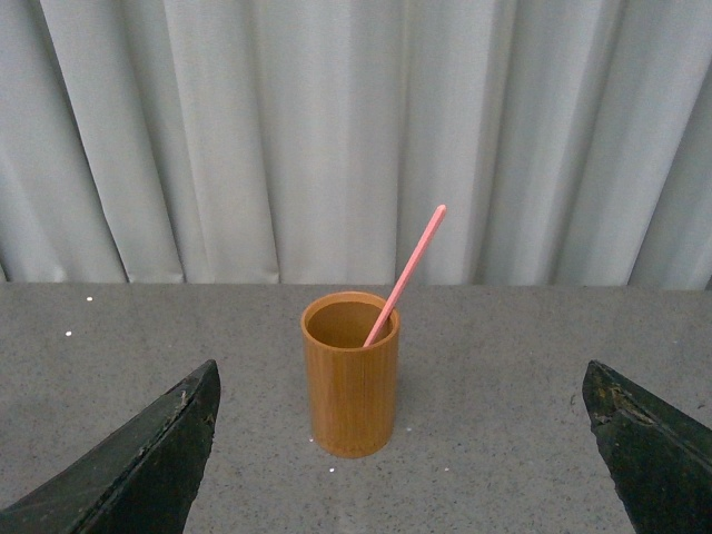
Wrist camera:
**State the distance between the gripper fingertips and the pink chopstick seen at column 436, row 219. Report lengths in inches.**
Around 10.7 inches.

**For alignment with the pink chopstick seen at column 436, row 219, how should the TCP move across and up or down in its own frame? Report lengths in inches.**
Right by 2.2 inches / down by 2.9 inches.

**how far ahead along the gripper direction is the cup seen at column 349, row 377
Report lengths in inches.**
Around 7.3 inches.

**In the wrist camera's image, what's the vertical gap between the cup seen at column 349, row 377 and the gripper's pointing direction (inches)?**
Down by 7.0 inches.

